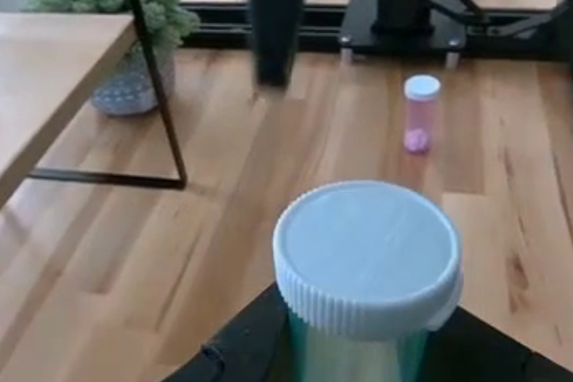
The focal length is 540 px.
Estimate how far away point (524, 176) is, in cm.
42.2
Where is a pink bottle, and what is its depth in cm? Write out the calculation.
Pixel: (421, 86)
Opposite edges: (422, 75), (422, 152)
Size in pixels = 152 − 75 = 77 px
Physical size ≈ 6.4 cm
Depth = focal length × physical size / size in pixels = 540 × 6.4 / 77 = 44.9 cm
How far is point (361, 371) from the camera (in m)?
0.086
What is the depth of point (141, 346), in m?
0.339
